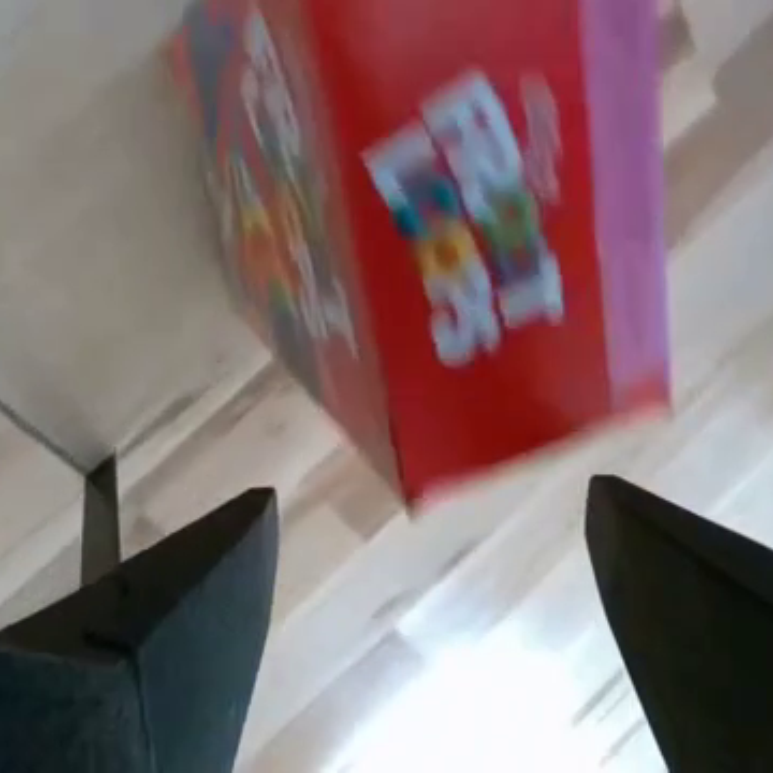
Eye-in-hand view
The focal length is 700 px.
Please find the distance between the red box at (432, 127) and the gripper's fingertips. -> I'd put it at 5.8 centimetres.
